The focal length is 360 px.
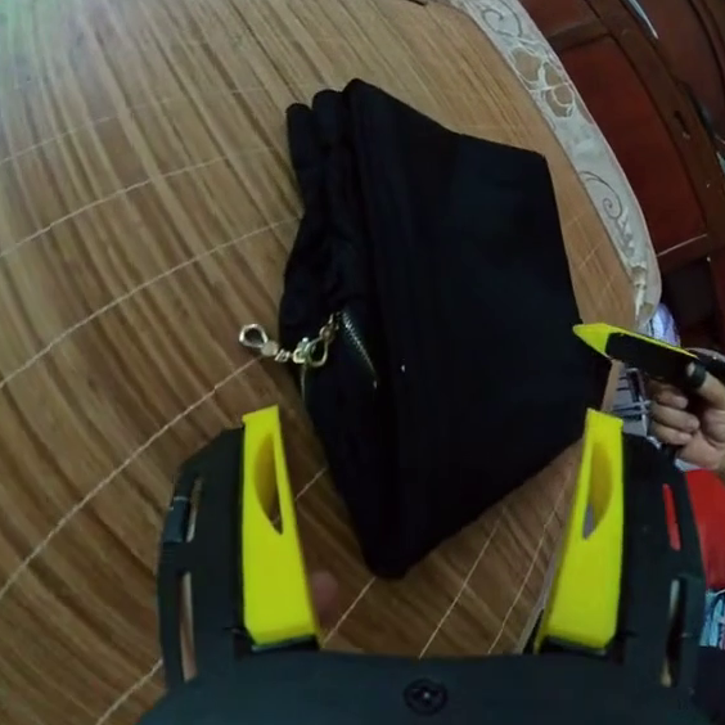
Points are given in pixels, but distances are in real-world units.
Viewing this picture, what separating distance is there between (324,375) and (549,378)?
235 mm

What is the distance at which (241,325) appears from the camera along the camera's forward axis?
19.5cm

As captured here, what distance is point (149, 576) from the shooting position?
0.134 meters

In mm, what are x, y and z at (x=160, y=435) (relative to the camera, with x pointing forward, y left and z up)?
(158, 97, -31)

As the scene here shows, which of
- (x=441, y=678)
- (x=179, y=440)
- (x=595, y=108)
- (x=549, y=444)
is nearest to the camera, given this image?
(x=441, y=678)

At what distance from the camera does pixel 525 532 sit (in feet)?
0.933

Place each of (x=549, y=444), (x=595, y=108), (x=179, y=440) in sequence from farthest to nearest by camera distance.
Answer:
(x=595, y=108) > (x=549, y=444) > (x=179, y=440)

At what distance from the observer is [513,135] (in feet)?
1.634

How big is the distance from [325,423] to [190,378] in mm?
74

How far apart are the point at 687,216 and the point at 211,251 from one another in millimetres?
1097

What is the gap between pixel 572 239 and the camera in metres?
0.526

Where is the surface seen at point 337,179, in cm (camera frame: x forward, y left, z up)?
(21.7, 1.9, 11.5)

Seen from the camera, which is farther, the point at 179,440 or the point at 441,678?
the point at 179,440

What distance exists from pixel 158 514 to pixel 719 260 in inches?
49.33

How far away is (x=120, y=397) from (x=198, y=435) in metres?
0.042

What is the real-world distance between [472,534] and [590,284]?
0.487 metres

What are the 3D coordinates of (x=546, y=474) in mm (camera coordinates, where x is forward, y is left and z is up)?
(323, -186, -112)

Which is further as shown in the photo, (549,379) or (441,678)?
(549,379)

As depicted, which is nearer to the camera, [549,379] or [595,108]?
[549,379]

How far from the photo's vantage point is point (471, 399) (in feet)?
0.854

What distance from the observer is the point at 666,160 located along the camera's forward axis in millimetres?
645

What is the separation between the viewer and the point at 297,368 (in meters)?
0.201

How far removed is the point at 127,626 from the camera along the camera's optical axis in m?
0.118
